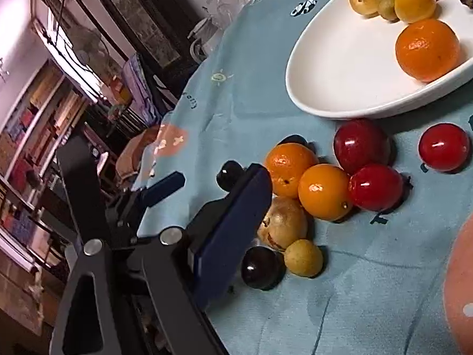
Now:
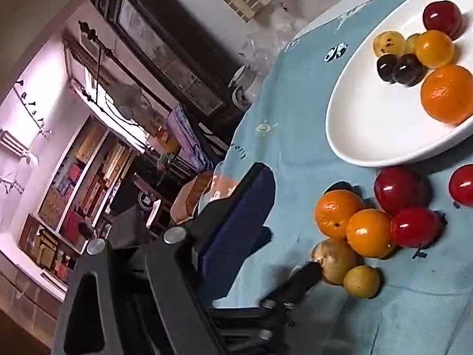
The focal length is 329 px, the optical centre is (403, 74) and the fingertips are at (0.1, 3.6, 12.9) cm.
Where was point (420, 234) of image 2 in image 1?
[382, 196]
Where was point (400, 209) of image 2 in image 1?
[360, 167]
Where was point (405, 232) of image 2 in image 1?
[365, 192]
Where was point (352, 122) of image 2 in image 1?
[316, 71]
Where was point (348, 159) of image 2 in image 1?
[307, 108]
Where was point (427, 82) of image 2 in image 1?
[405, 33]
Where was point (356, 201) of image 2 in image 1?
[310, 157]
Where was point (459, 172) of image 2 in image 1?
[431, 132]
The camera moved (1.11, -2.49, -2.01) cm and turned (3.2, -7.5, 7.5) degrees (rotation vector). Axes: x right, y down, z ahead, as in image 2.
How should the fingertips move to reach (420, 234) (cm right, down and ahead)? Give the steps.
Match in image 1: (382, 196)
Lens distortion: too large to triangulate
Depth ≈ 19.6 cm
Right of the camera ≈ 1.1 cm
Down from the camera ≈ 10.4 cm
Offset = (right, down, depth) − fingertips = (1.1, 10.4, 19.6) − (0.1, 3.6, 12.9) = (1.0, 6.8, 6.7) cm
Between the fingers? no
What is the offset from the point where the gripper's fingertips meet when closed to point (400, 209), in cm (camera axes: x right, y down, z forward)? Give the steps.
Match in image 1: (360, 167)
Lens distortion: too large to triangulate
Depth ≈ 22.1 cm
Right of the camera ≈ -0.3 cm
Down from the camera ≈ 9.7 cm
Offset = (right, down, depth) − fingertips = (-0.3, 9.7, 22.1) − (0.1, 3.6, 12.9) = (-0.4, 6.1, 9.2) cm
Between the fingers? no
